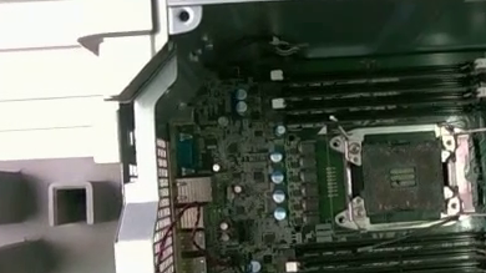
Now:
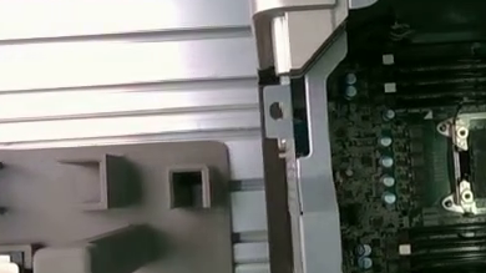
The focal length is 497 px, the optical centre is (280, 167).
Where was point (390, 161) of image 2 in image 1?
[281, 177]
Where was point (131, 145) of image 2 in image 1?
[30, 160]
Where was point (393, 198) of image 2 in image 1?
[283, 215]
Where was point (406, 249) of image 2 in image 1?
[293, 267]
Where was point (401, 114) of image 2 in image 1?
[295, 129]
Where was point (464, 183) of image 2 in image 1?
[357, 199]
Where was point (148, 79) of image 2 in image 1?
[46, 93]
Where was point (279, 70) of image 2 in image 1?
[105, 95]
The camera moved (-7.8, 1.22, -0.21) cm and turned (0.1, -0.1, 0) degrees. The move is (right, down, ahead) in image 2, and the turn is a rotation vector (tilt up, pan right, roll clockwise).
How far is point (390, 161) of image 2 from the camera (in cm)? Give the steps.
Same point in image 1: (281, 177)
Lens distortion: small
Without the rotation = (281, 177) rotated by (-0.1, 0.1, 0) degrees = (282, 178)
Disparity in x = 282 - 390 = -108 px
Pixels from centre = 282 - 280 = 2 px
Depth = (focal length · move right - pixels from centre · move ahead) / disparity = (497 · (-7.8) - 2 · (-0.21)) / (-108) = (-3876.6 - (-0.42)) / (-108) = -3876.18 / (-108) = 35.9 cm
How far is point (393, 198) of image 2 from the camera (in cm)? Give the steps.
Same point in image 1: (283, 215)
Lens distortion: small
Without the rotation = (283, 215) rotated by (-0.1, 0.1, 0) degrees = (284, 216)
Disparity in x = 284 - 393 = -109 px
Pixels from centre = 284 - 280 = 4 px
Depth = (focal length · move right - pixels from centre · move ahead) / disparity = (497 · (-7.8) - 4 · (-0.21)) / (-109) = (-3876.6 - (-0.84)) / (-109) = -3875.76 / (-109) = 35.6 cm
